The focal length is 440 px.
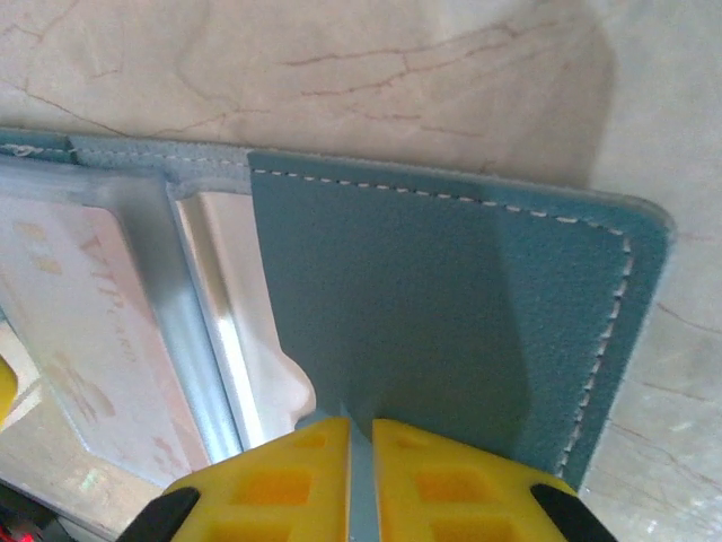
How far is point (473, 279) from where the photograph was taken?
0.213 ft

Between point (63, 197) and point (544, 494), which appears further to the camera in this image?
point (63, 197)

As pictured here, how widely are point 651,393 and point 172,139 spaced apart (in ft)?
0.292

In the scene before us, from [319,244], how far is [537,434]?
0.047m

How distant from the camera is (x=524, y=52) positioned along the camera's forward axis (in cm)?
5.1

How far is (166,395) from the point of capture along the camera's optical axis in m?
0.103

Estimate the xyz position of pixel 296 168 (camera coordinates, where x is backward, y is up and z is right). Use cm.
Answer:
(-7.0, 1.6, -0.9)

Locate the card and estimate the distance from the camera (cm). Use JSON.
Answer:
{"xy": [79, 328], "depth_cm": 10.5}

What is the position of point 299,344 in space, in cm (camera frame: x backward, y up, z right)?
(-8.8, -1.4, -1.1)

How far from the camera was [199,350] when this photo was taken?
0.320ft

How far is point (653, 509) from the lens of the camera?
0.076m

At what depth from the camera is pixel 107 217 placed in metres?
0.080

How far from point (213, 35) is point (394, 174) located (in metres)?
0.034

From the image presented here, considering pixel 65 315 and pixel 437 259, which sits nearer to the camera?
pixel 437 259

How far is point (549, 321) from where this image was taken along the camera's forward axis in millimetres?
63

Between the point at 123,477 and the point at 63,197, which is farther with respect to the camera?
the point at 123,477

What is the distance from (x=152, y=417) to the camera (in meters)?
0.111

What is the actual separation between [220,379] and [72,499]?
20.7cm
